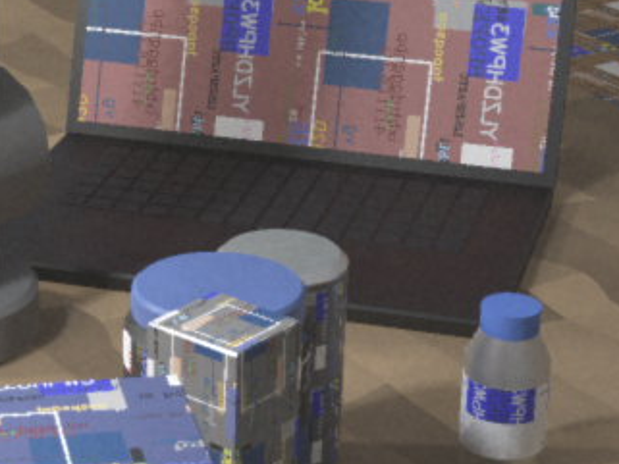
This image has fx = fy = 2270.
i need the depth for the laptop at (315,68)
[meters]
1.54 m
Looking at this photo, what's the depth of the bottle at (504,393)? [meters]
1.14 m
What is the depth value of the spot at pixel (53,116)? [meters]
1.65 m
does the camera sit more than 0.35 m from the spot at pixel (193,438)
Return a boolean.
true
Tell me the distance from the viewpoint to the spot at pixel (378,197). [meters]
1.49 m
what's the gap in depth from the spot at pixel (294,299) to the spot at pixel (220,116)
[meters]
0.53 m
